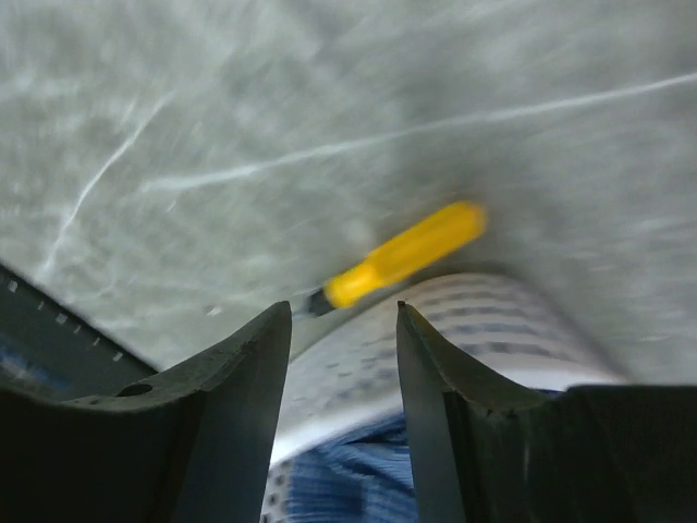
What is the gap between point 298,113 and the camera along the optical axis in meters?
0.180

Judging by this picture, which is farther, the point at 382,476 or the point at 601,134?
the point at 382,476

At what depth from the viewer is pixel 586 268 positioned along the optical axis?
224 mm

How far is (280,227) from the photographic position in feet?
0.705

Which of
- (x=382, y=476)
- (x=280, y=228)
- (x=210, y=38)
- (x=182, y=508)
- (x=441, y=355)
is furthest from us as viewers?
(x=382, y=476)

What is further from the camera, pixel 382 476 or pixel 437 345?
pixel 382 476

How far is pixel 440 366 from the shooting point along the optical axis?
8.8cm

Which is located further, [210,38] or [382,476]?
[382,476]

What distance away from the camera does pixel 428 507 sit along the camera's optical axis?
8.7 cm

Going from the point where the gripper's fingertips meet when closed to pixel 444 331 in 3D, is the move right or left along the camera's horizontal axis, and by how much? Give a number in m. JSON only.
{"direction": "right", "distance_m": 0.043}

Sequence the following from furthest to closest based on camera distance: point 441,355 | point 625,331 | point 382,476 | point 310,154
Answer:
point 382,476
point 625,331
point 310,154
point 441,355

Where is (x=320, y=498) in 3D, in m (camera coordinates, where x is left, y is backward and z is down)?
(0.024, -0.281, 0.158)

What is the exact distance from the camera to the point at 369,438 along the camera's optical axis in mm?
262

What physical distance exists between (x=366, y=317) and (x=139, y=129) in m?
0.143

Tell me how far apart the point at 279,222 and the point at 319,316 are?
0.067 metres

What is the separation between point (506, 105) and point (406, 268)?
8.4 cm

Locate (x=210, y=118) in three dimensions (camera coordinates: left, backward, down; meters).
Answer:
(0.063, -0.183, -0.060)

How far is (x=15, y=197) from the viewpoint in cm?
21.0

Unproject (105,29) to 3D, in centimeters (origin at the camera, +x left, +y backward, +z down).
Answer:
(9.7, -16.3, -8.8)

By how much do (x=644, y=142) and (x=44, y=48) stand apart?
9.83 inches

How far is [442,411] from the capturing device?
0.228ft

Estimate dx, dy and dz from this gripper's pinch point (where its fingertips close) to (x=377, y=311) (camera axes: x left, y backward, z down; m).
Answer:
(-0.016, -0.085, 0.010)

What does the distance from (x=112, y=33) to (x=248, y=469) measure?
16.6cm

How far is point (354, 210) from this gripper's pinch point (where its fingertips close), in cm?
7.2

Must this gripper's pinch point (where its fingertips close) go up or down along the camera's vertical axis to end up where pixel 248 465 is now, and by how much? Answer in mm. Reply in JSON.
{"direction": "down", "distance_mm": 29}

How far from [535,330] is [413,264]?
0.204 ft

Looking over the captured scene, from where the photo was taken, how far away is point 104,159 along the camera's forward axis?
0.643 feet
